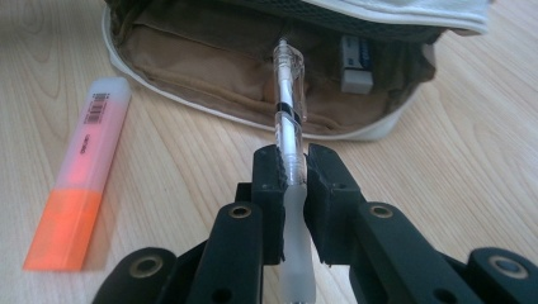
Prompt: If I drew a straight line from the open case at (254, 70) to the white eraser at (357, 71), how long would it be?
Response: 65 millimeters

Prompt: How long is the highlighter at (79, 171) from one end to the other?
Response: 115 millimeters

